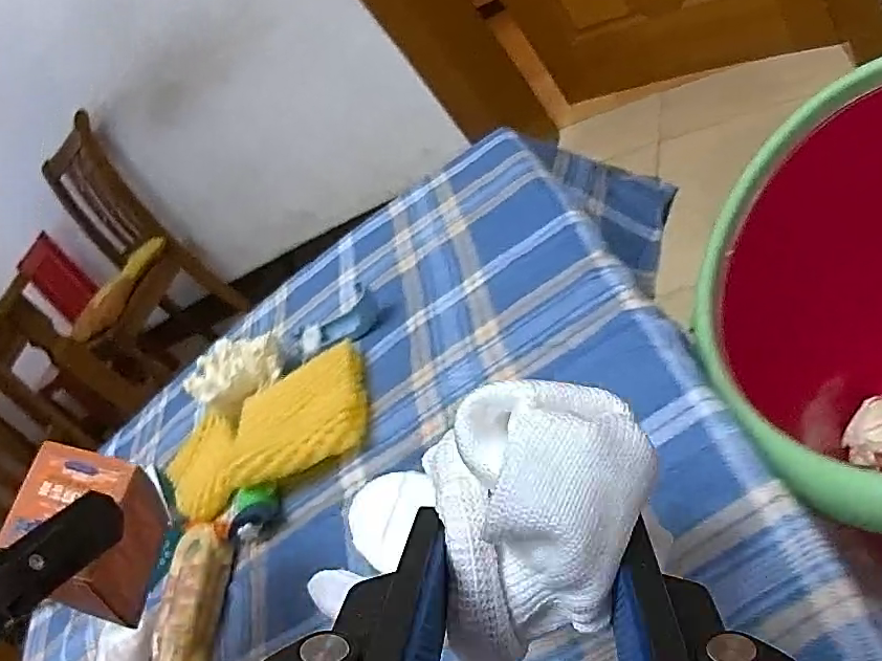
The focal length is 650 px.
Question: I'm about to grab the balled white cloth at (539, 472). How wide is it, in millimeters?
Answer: 35 mm

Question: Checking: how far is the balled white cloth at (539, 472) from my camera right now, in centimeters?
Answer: 10.3 cm

